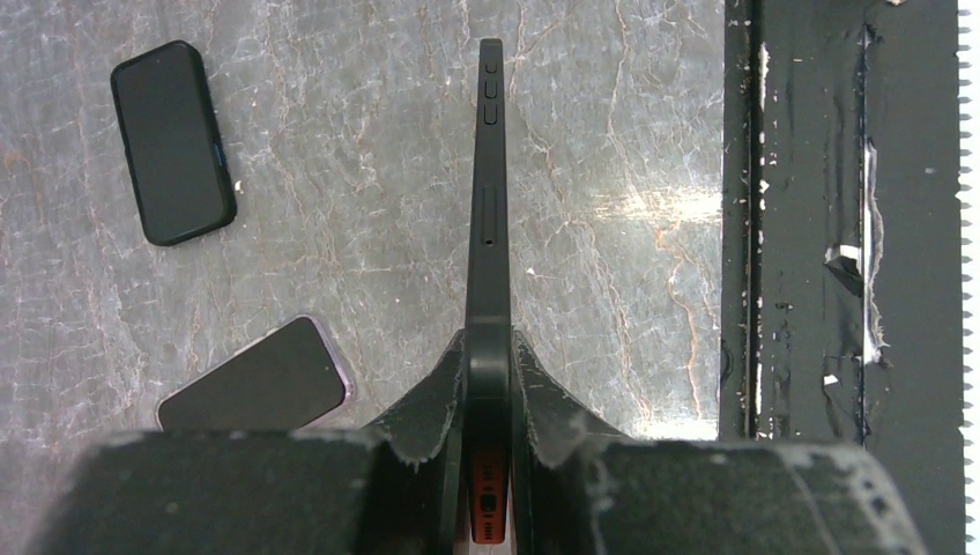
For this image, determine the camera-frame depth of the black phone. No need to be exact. 15 inches
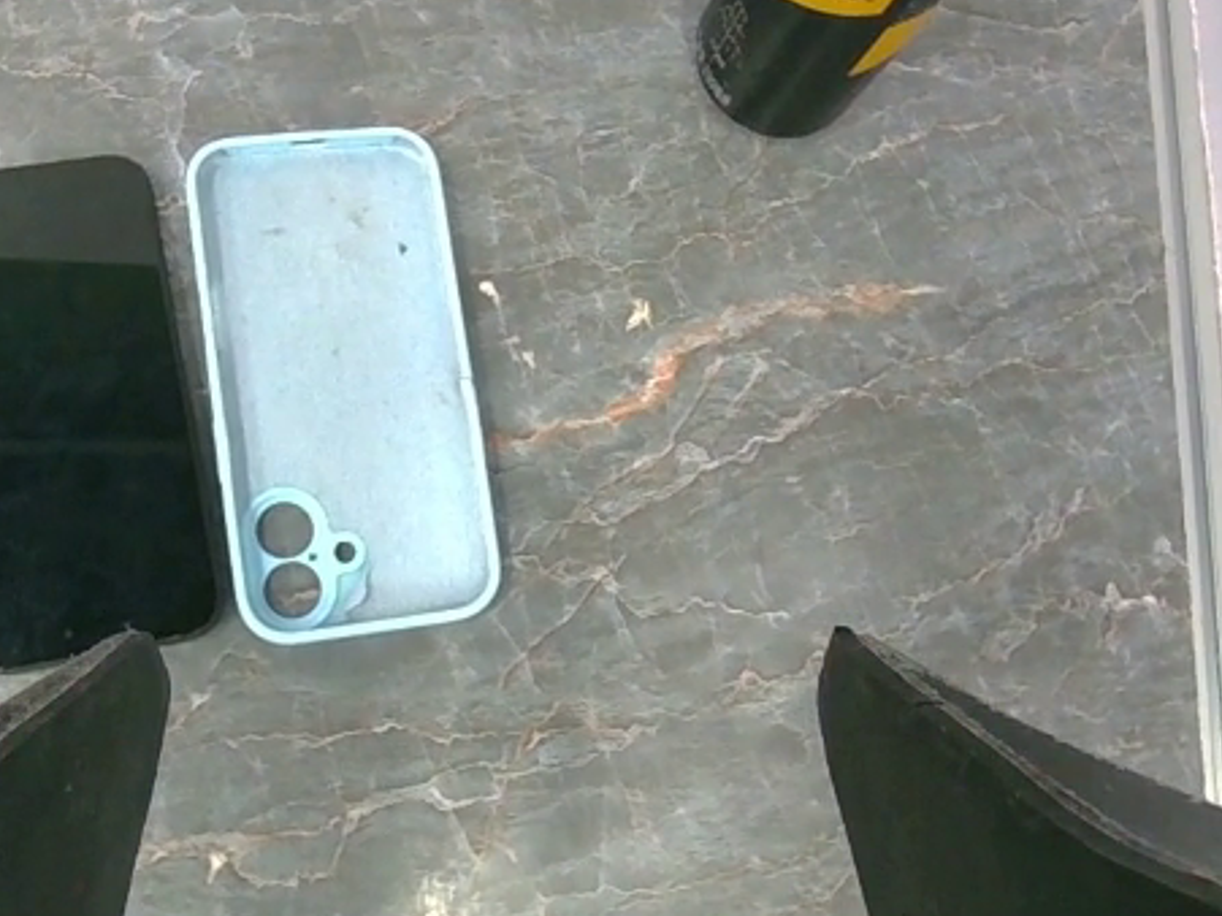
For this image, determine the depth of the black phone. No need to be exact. 13 inches
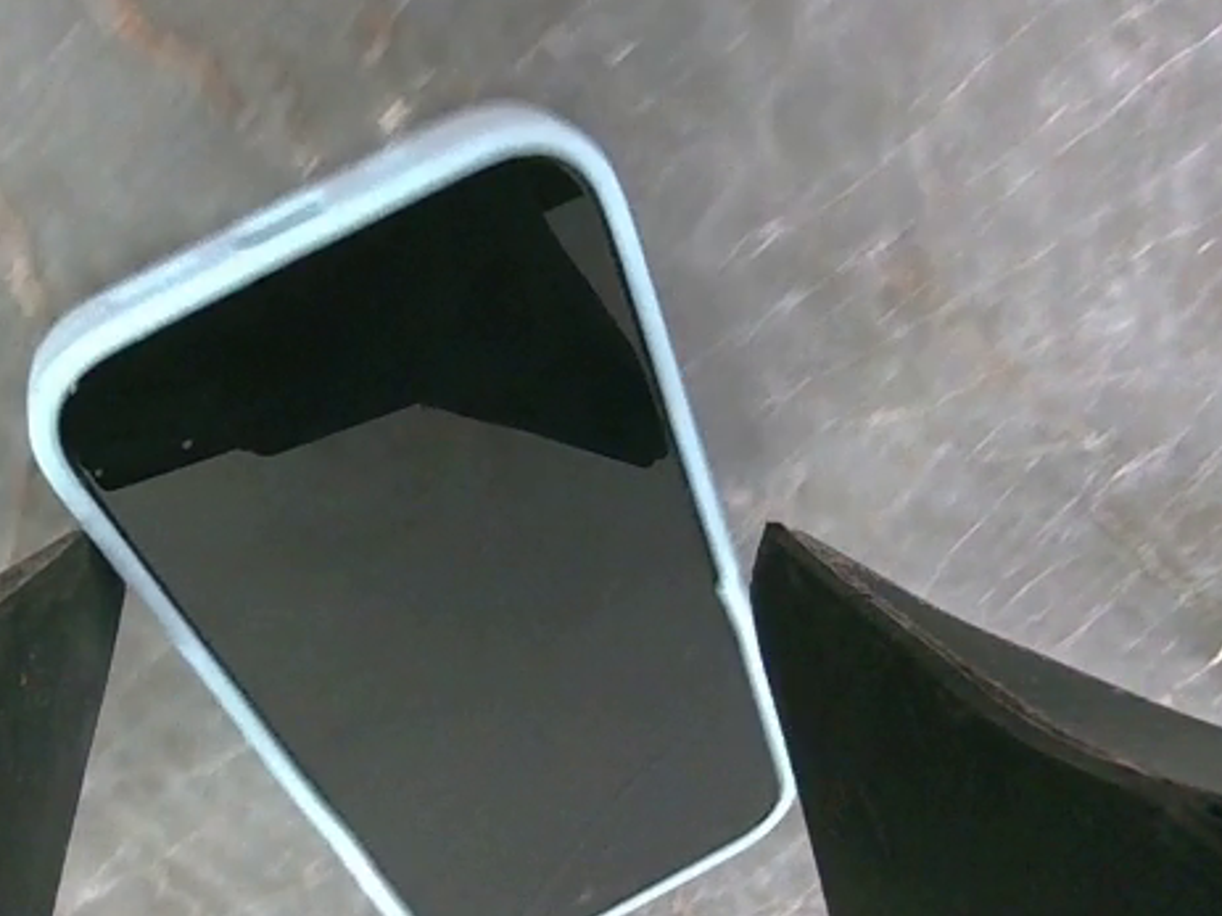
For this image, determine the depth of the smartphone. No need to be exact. 6 inches
